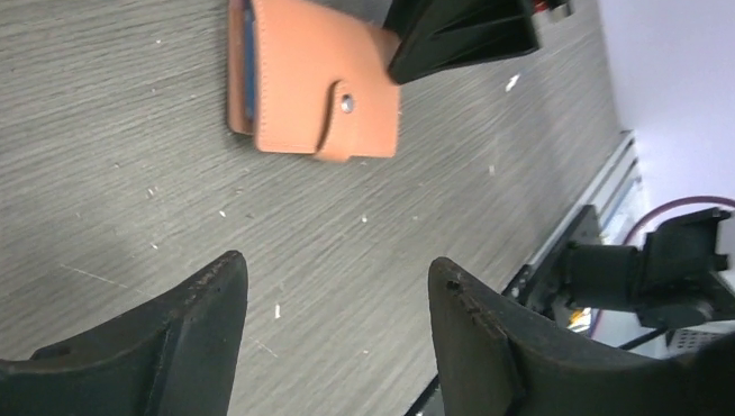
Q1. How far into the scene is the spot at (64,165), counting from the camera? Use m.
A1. 0.171 m

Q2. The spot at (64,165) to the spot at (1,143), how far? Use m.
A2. 0.020 m

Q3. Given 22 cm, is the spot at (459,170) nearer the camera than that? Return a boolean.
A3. false

